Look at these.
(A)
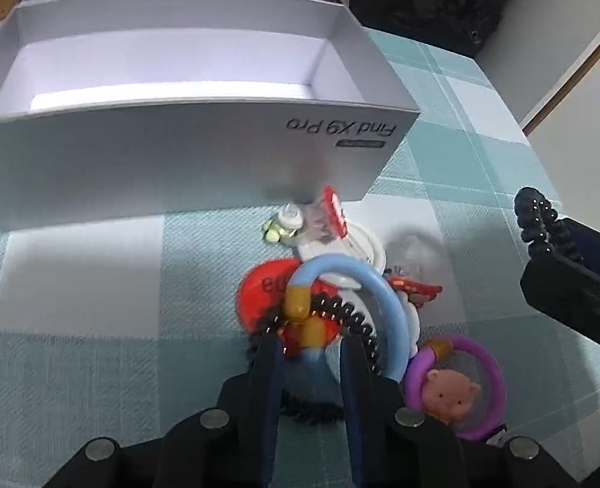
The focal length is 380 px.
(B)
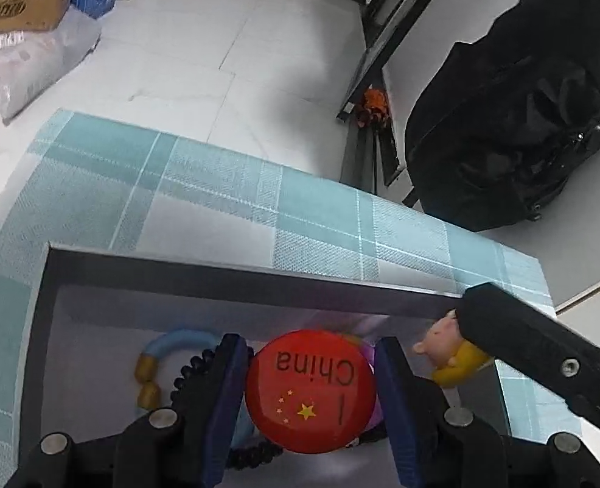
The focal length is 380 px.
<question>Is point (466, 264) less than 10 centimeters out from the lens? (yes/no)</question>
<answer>no</answer>
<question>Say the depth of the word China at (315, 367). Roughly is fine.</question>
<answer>10 centimeters</answer>
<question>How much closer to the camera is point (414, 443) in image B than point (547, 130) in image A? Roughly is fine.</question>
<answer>37 centimeters</answer>
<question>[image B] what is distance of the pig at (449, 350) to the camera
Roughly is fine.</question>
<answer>11 centimeters</answer>
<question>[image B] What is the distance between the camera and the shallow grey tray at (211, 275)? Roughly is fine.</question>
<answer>12 centimeters</answer>
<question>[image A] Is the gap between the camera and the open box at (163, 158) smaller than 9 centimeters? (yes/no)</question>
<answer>no</answer>
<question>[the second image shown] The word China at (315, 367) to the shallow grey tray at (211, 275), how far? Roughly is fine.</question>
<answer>5 centimeters</answer>
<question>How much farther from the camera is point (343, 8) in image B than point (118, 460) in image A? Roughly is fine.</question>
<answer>175 centimeters</answer>
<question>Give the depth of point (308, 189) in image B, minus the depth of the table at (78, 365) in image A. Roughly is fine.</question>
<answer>14 centimeters</answer>
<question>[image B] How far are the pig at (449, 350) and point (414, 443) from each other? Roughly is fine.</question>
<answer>5 centimeters</answer>
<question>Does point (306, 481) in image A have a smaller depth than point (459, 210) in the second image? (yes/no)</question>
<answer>yes</answer>
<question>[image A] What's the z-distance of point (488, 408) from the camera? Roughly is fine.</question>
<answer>15 centimeters</answer>
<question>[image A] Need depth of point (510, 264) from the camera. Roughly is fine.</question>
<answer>20 centimeters</answer>
